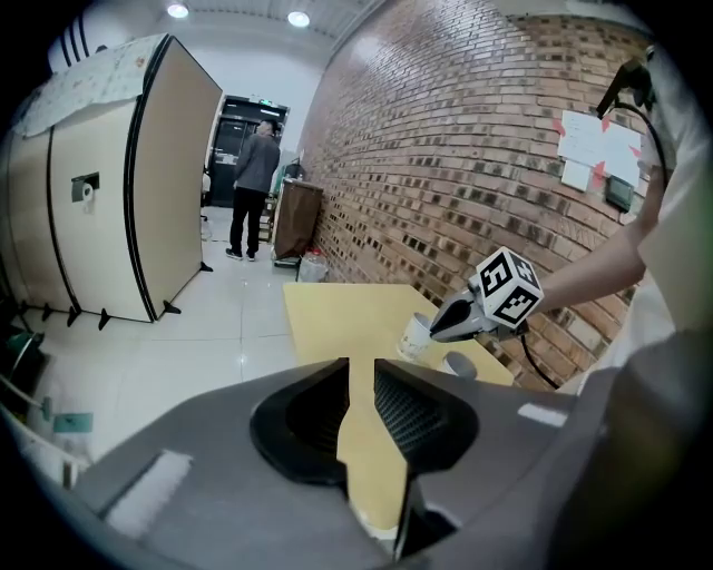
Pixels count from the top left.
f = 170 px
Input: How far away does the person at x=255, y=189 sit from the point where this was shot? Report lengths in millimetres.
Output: about 1583 mm
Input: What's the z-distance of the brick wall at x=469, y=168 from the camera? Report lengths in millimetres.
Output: about 563 mm
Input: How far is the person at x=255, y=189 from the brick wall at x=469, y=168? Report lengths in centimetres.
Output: about 198.7 cm
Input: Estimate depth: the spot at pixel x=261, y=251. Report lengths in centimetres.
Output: about 232.9 cm
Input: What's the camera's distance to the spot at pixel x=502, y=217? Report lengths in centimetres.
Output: about 47.8 cm
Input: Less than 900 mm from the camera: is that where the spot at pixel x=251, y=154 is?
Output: no
